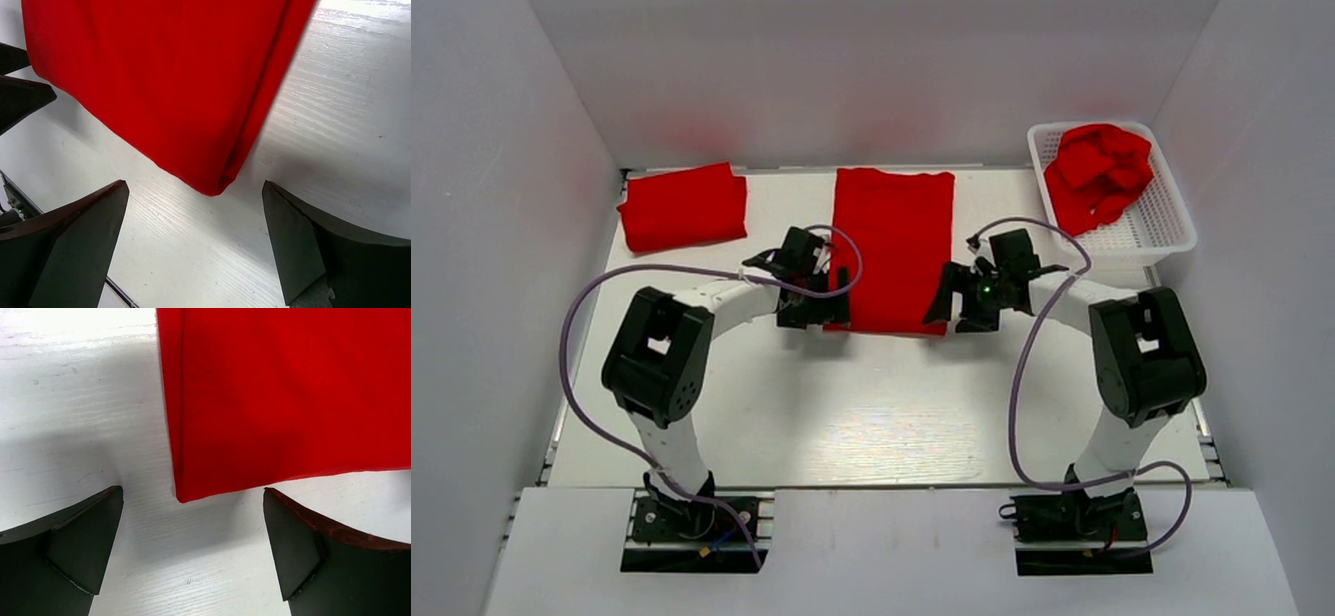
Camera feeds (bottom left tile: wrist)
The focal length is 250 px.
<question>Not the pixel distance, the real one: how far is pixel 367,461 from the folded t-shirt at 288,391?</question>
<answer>In the real scene, pixel 367,461 and the folded t-shirt at 288,391 are separated by 0.093 m, point to point.</answer>
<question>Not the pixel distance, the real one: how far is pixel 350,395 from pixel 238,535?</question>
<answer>In the real scene, pixel 350,395 and pixel 238,535 are separated by 0.124 m, point to point.</answer>
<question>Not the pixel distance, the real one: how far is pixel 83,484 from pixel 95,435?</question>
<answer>In the real scene, pixel 83,484 and pixel 95,435 are separated by 0.031 m, point to point.</answer>
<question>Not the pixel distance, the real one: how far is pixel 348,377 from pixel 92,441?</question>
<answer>In the real scene, pixel 348,377 and pixel 92,441 are separated by 0.158 m, point to point.</answer>
